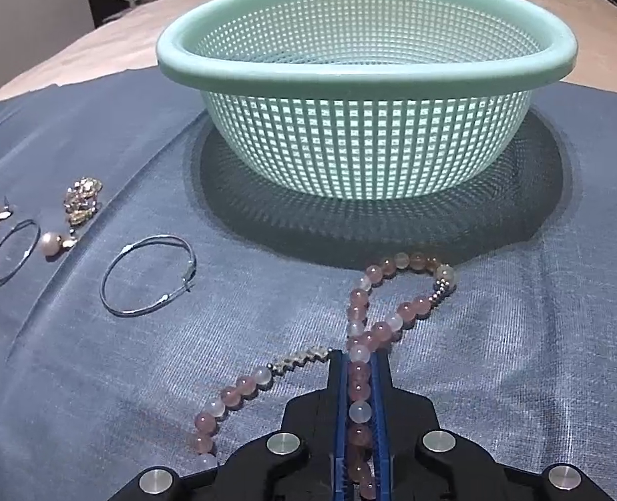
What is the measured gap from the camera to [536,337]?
11.2cm

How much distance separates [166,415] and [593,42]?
1.821ft

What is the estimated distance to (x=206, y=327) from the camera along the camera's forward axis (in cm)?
13.0

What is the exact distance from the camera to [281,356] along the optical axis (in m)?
0.120

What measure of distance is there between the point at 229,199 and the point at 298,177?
3.5 centimetres

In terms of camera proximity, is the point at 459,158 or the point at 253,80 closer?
the point at 253,80

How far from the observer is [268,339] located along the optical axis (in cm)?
12.4

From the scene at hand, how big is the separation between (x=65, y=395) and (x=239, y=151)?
0.121 m

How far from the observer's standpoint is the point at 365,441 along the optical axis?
0.093 m

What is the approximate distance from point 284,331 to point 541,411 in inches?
3.18

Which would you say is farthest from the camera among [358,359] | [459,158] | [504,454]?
[459,158]

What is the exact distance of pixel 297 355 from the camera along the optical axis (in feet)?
0.392

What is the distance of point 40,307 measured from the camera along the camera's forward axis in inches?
5.73

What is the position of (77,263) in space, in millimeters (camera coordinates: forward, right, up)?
(161, -102, -5)

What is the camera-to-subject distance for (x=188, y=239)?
0.162 m

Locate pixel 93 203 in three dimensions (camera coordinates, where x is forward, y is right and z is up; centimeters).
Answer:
(19.2, -11.2, 2.5)

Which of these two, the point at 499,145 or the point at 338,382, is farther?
the point at 499,145
